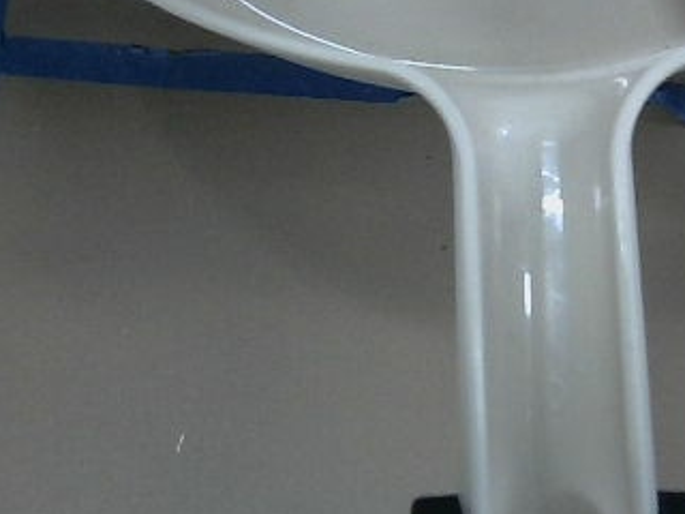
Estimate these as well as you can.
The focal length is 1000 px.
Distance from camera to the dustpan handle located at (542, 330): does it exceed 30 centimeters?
no

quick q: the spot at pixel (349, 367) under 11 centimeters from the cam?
no

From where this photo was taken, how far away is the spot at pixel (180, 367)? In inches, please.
9.9 inches

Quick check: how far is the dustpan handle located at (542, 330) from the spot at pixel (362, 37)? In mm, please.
96 millimeters

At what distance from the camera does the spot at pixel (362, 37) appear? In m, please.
0.224 meters

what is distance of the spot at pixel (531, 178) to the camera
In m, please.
0.159 meters

